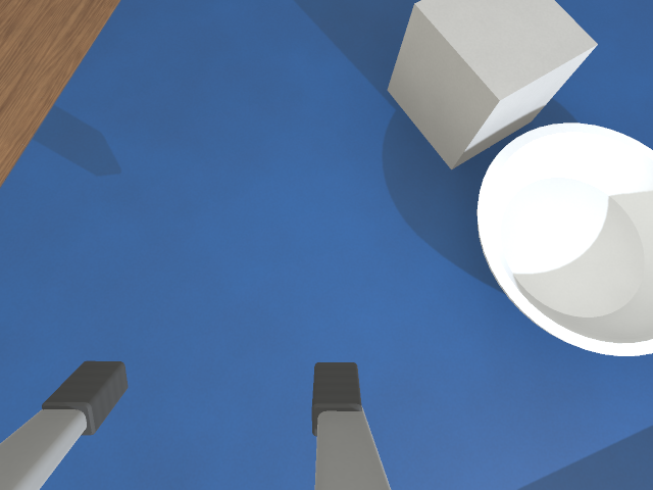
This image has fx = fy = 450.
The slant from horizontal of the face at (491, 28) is 0°.
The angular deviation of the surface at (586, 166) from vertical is 42°.
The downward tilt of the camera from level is 70°.
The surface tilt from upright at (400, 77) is 0°.
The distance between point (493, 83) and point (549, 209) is 57 millimeters.
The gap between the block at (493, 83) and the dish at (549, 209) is 6 millimeters.
